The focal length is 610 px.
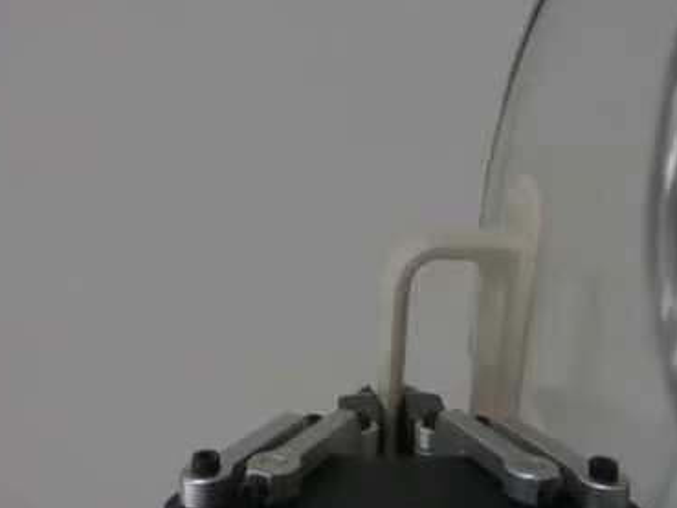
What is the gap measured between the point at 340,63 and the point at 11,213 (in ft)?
0.93

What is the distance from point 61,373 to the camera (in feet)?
1.74

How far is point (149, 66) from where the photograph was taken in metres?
0.43

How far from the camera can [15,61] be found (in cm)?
44.0

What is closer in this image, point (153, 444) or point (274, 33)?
point (274, 33)

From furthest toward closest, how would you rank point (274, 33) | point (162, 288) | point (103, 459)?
point (103, 459) > point (162, 288) > point (274, 33)

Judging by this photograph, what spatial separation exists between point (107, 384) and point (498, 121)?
39.2cm

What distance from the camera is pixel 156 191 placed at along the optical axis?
1.527 ft

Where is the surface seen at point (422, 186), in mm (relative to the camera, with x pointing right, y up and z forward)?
(65, 52, 457)

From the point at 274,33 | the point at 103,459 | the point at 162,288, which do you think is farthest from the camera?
the point at 103,459

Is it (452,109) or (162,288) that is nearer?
(452,109)

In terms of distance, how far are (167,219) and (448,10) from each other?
0.850ft

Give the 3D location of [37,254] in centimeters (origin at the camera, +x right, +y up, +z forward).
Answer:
(-24.1, 0.0, 49.3)

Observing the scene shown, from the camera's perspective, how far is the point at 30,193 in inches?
18.69

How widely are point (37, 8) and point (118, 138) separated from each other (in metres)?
0.10

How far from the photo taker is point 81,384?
53.3cm

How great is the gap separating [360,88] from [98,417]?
14.34 inches

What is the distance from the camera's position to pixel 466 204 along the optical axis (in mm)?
462

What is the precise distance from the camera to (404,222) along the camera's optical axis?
46.8 centimetres

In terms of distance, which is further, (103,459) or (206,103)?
(103,459)

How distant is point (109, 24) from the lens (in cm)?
42.4

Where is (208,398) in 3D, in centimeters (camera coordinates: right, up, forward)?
(-11.2, -12.4, 52.5)
